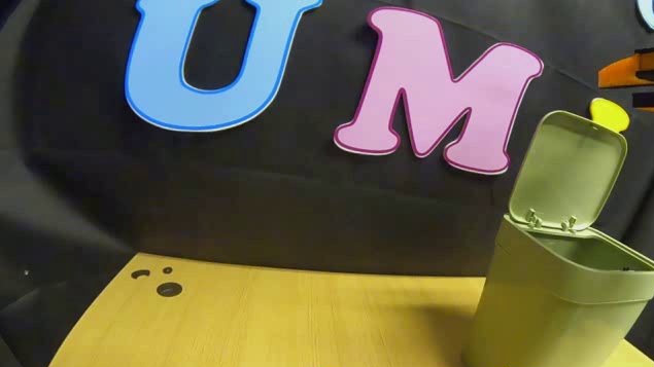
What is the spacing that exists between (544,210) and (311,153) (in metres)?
0.407

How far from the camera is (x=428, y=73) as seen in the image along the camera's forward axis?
536 mm

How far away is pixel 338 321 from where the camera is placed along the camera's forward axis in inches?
21.23

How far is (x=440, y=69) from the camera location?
534 millimetres

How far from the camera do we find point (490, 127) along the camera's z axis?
1.886 feet

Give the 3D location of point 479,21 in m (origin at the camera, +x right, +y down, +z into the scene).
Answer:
(0.255, -0.365, 0.508)

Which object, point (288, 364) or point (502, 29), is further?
point (502, 29)

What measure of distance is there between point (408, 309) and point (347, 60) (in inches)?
21.15

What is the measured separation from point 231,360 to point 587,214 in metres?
0.636

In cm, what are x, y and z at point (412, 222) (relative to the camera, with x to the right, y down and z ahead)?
(17.2, 8.9, 64.5)

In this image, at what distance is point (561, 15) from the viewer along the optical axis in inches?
19.57

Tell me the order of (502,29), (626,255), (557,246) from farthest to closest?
(502,29), (557,246), (626,255)

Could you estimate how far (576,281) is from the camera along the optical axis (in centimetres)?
25.0

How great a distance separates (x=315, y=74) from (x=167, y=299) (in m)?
0.524

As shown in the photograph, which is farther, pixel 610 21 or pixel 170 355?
pixel 610 21

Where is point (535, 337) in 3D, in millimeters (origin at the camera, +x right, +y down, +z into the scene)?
(235, 202, 286)

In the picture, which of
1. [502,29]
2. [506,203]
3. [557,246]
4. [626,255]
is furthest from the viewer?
[506,203]

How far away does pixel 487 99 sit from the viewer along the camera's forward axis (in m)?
0.557

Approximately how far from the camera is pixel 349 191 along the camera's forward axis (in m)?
0.619

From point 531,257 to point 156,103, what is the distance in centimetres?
62.6

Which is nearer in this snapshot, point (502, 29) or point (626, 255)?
point (626, 255)

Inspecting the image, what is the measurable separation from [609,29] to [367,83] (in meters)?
0.618

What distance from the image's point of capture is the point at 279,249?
2.202ft
